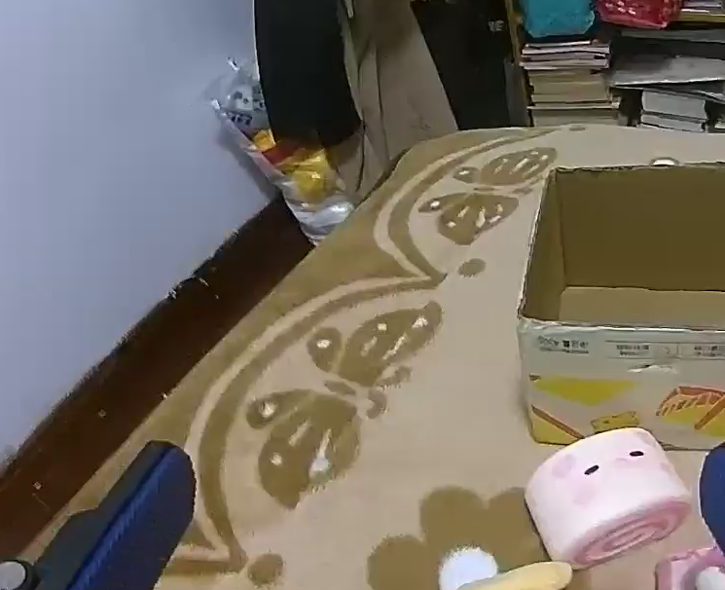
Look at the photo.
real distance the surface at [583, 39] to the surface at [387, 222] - 79.3 centimetres
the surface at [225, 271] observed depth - 141.9 centimetres
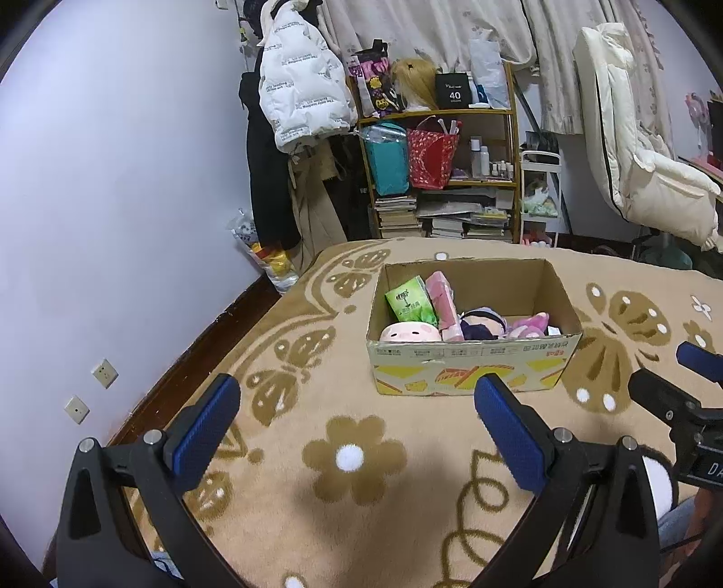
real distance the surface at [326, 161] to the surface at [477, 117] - 76.4 centimetres
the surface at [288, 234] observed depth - 122.3 centimetres
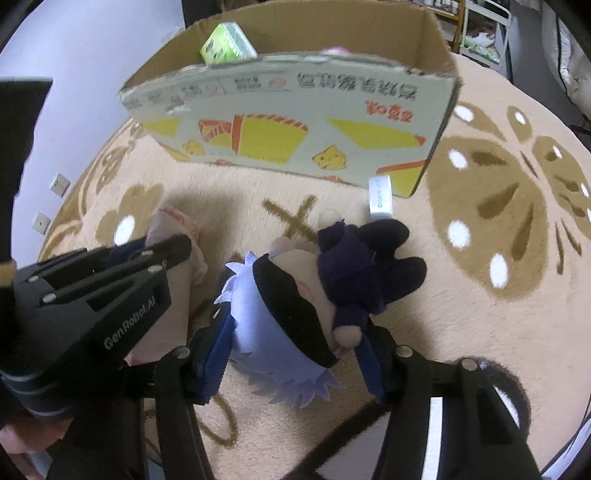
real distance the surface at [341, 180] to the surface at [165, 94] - 13.2 centimetres
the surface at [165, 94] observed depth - 10.7 centimetres
